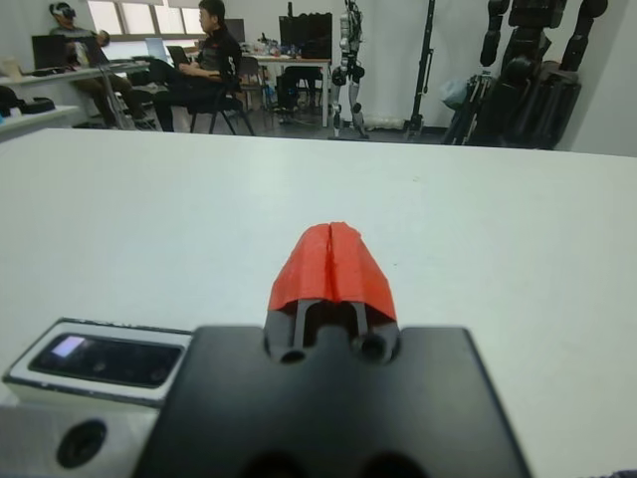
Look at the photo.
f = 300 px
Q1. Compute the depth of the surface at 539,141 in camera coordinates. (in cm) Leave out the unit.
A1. 205.4

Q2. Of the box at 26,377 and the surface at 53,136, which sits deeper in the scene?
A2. surface at 53,136

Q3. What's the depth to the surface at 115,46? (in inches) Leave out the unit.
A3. 126.8

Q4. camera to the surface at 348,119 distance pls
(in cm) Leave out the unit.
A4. 323.5

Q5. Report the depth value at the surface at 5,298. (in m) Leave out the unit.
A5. 0.235

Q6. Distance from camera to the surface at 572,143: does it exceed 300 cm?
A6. no

